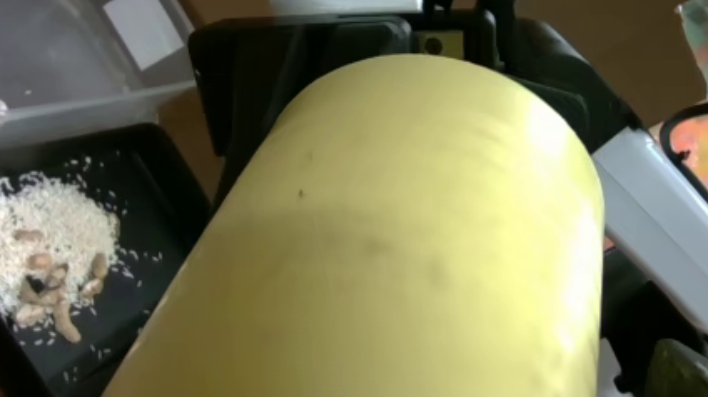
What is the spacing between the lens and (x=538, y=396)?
6.1cm

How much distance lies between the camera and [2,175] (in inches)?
17.93

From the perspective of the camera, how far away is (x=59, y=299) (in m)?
0.445

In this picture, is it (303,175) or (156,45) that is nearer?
(303,175)

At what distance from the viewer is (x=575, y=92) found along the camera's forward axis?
0.236 m

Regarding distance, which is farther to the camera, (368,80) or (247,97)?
(247,97)

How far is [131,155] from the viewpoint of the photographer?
0.596 meters

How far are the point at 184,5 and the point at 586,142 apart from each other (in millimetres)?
771

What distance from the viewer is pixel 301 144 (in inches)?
3.34

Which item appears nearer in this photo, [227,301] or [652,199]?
[227,301]

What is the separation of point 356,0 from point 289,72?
0.042 meters

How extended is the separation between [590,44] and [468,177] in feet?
2.934

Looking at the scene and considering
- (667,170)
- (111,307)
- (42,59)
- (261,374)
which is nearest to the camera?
(261,374)

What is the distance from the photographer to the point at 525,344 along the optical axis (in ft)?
0.204

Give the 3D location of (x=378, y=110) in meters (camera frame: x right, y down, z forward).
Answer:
(0.004, -0.014, 0.087)

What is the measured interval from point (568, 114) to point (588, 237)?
0.523 feet

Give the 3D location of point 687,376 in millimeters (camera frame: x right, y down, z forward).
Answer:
(50, 27, 77)

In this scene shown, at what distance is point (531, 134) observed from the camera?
0.292 feet

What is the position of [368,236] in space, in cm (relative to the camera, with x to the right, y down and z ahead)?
(0.2, 0.4, 6.5)

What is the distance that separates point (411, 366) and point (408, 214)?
2.0 centimetres

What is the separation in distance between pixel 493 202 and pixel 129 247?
1.692 ft

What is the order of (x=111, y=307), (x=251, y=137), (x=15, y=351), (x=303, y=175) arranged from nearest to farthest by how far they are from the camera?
(x=303, y=175) < (x=251, y=137) < (x=15, y=351) < (x=111, y=307)

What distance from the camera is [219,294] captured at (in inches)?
2.58
